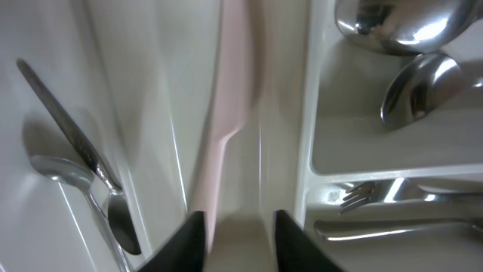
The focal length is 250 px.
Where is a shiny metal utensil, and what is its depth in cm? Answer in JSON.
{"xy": [400, 27], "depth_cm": 13.3}
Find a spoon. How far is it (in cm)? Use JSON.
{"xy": [430, 79], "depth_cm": 14.2}
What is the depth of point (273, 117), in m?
0.153
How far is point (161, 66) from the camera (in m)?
0.138
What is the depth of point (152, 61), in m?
0.136
